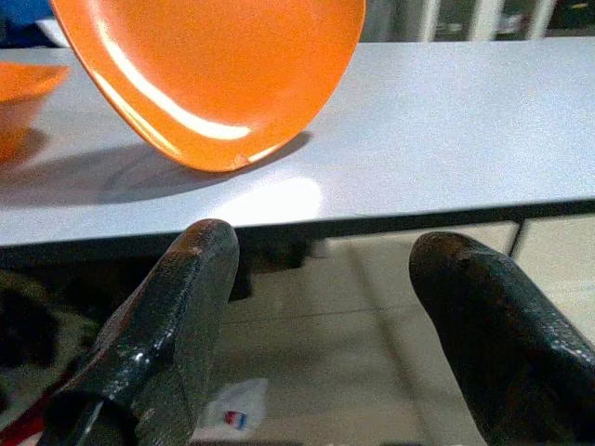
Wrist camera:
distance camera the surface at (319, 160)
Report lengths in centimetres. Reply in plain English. It's about 28.5 cm away.
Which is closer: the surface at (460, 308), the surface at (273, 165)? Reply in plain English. The surface at (460, 308) is closest.
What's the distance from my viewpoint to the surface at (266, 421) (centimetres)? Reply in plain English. Roughly 78.2 cm from the viewpoint.
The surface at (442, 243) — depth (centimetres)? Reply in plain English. Depth: 8.6 cm.
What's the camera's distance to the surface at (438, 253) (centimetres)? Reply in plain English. Looks like 8.6 cm.
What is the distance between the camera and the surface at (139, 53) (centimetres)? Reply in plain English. 24.8 cm.
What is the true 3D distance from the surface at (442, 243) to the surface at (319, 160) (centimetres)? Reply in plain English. It comes to 20.5 cm.
